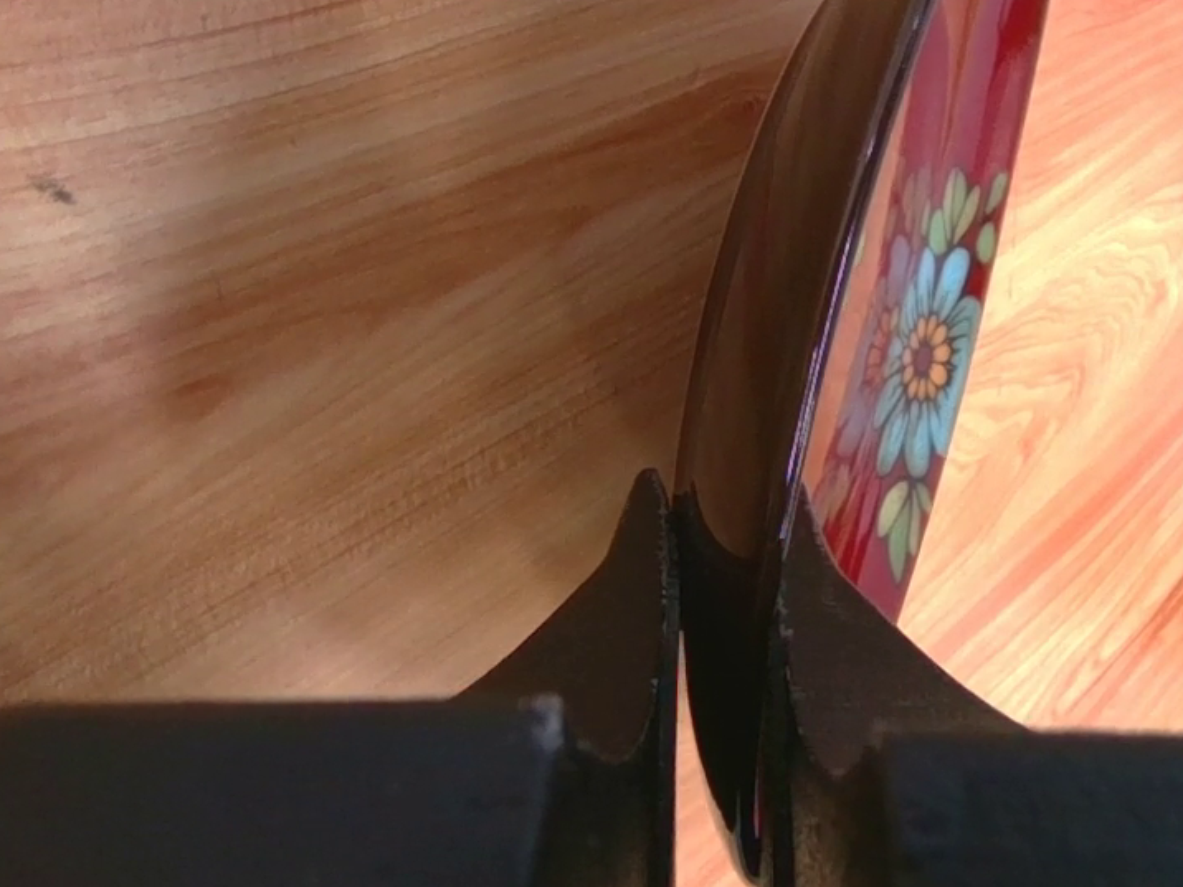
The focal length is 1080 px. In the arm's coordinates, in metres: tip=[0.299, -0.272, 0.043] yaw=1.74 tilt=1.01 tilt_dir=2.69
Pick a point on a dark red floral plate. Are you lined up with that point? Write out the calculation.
Dark red floral plate: at (788, 410)
Spot straight below the gripper: (577, 463)
Offset right in the picture ≈ -0.018 m (measured parallel to the ground, though from here the point appears right of the landing spot)
Offset up in the picture ≈ 0.018 m
Picture right, in the arm's axes = (cos(yaw), sin(yaw)) = (cos(1.74), sin(1.74)) = (-0.168, 0.986)
Picture up, in the arm's axes = (-sin(yaw), cos(yaw)) = (-0.986, -0.168)
Move = offset right · picture right + offset up · picture up = -0.018 · (-0.168, 0.986) + 0.018 · (-0.986, -0.168) = (-0.015, -0.021) m
Target = tip + move = (0.299, -0.272) + (-0.015, -0.021) = (0.284, -0.293) m
Distance to move = √((-0.015)² + (-0.021)²) = 0.026 m
Lined up (within 0.02 m)? 0.026 ≥ 0.02, so no
